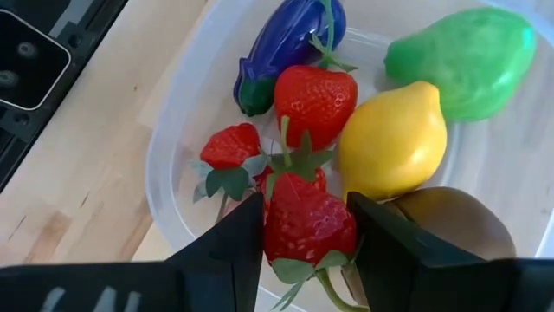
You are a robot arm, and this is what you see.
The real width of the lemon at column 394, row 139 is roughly 4.6cm.
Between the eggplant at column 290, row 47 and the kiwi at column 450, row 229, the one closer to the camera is the kiwi.
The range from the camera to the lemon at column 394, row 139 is 10.9cm.
